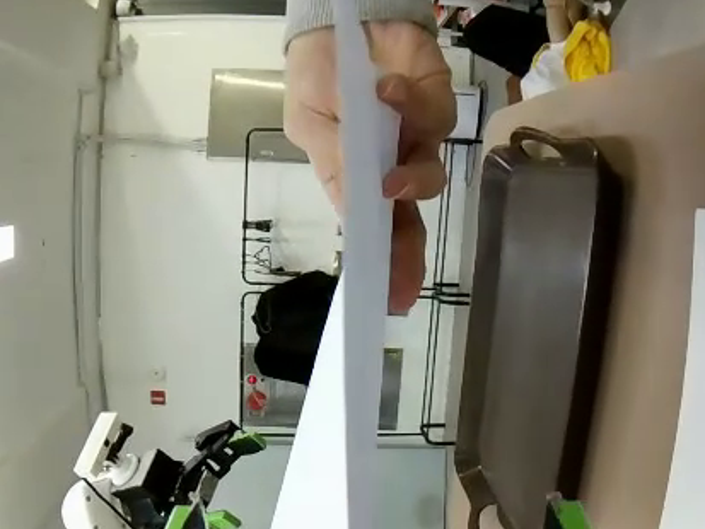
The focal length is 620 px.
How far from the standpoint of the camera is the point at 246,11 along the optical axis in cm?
415.1

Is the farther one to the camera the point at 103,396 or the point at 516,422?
the point at 103,396

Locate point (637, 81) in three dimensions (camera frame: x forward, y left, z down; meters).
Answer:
(0.384, -0.195, -0.132)

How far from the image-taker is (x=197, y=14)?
411.3 cm

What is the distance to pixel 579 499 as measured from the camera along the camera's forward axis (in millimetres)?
433

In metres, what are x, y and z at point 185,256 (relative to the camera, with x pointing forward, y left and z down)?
(4.329, 1.203, -0.069)

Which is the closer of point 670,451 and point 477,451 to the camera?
point 670,451

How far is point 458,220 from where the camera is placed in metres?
4.316

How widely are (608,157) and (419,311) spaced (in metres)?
4.137

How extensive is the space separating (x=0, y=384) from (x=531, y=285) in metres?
3.209

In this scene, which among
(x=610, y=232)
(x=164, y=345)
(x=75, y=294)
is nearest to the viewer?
(x=610, y=232)

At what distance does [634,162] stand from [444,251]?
3.984 meters

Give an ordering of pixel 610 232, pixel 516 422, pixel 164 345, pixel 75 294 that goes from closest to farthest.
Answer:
1. pixel 610 232
2. pixel 516 422
3. pixel 75 294
4. pixel 164 345

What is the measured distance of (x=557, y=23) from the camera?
2185mm

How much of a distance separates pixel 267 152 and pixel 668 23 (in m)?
3.025

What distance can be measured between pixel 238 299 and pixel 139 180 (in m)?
1.133

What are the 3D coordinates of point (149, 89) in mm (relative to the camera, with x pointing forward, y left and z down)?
(4167, 1456, -1281)

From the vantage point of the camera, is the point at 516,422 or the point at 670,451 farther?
the point at 516,422

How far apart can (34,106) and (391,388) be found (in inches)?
125.46

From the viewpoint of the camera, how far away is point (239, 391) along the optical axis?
448.5 cm

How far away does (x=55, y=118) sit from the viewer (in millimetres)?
3482

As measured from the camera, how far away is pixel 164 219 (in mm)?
4285

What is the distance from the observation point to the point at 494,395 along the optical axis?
662 mm
